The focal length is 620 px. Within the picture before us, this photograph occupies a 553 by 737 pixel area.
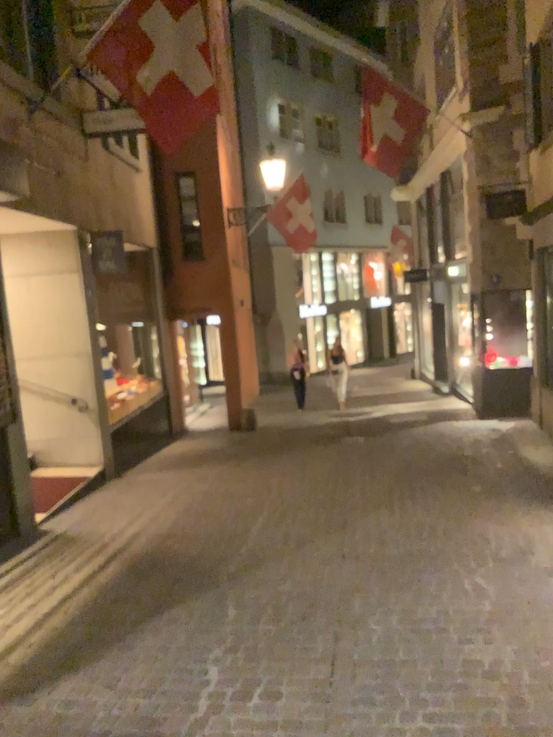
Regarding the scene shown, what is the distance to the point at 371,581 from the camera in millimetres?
3953

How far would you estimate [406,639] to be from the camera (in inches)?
125

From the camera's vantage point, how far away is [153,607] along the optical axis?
3771 mm

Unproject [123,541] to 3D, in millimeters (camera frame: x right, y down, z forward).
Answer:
(-1210, 1446, 4969)

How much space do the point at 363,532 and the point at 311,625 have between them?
5.32 ft

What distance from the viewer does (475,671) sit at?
9.35ft

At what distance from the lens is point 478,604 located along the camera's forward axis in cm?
352

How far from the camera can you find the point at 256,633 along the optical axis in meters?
3.35

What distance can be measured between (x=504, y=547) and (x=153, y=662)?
2562 millimetres

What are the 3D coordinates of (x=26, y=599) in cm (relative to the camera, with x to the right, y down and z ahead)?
(-160, 153, 398)

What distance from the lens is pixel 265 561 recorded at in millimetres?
4473

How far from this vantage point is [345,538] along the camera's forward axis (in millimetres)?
4852

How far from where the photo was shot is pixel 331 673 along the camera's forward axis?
2.89 metres

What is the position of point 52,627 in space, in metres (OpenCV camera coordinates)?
(-1.28, 1.53, 3.57)
